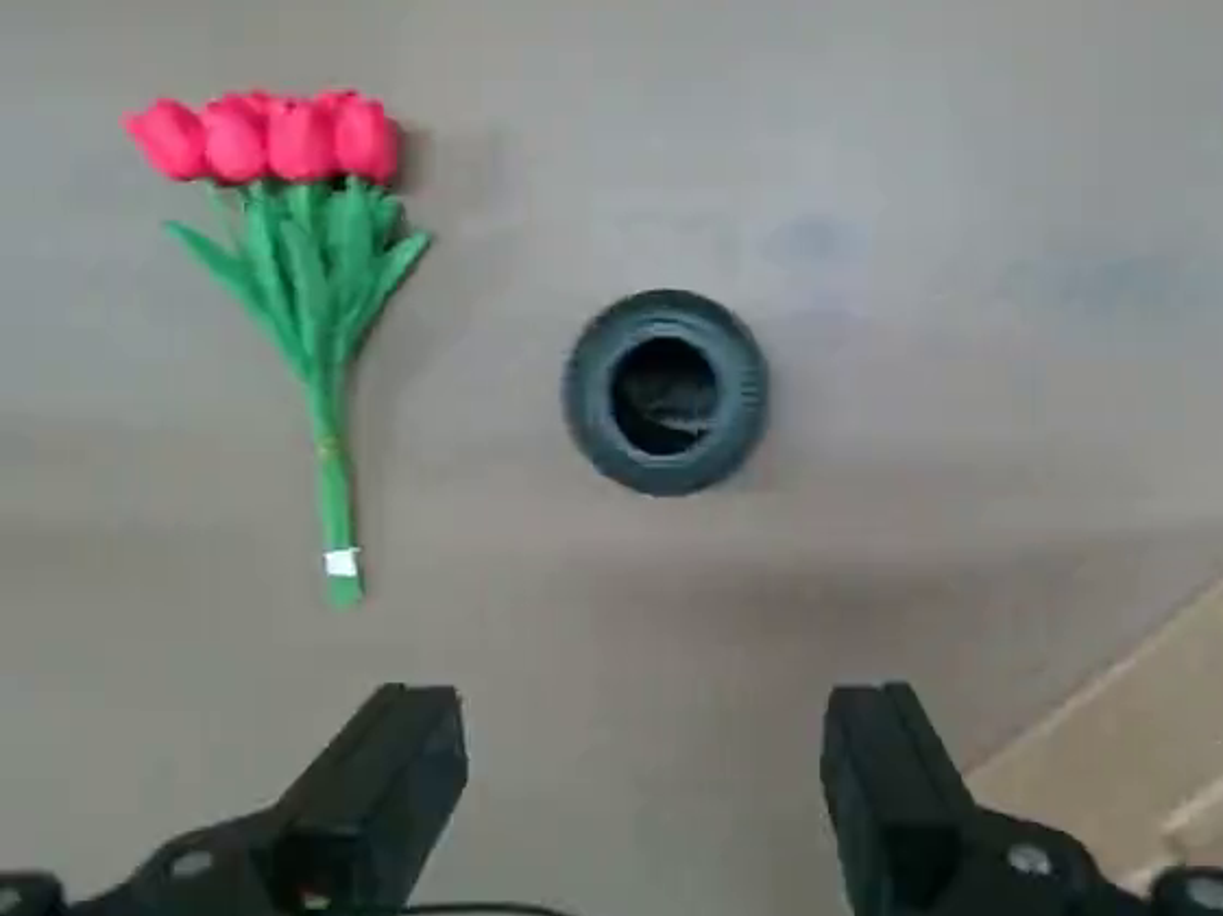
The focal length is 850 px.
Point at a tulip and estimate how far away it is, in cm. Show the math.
Position in the image: (166, 129)
Opposite edges: (147, 154), (201, 127)
Apparent size = sqrt((201 - 147)**2 + (154 - 127)**2) = 60 px
Physical size ~ 3.3 cm
Distance from the camera = focal length * physical size / apparent size = 850 * 3.3 / 60 = 46.8 cm
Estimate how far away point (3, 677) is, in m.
0.62
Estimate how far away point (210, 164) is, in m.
0.47
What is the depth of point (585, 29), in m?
0.54
